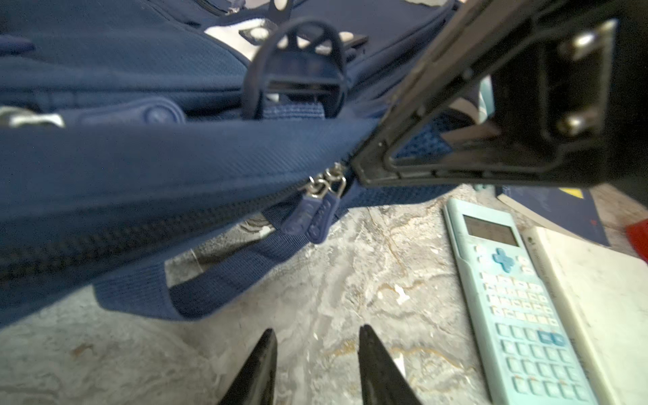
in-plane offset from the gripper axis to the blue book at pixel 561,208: right by 31.8 cm; down by 4.3 cm
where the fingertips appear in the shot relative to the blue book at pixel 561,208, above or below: below
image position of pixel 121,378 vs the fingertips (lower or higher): lower
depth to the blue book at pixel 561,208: 29.2 cm
